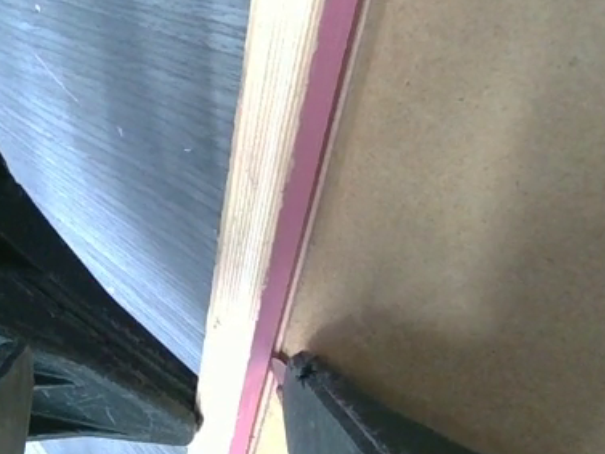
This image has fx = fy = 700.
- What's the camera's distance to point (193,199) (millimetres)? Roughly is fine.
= 185
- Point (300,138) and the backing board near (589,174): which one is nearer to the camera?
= backing board near (589,174)
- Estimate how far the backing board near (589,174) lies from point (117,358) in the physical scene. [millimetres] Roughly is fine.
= 110
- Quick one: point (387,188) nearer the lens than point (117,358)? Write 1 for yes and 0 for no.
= 1
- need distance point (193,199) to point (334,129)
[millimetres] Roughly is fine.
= 75
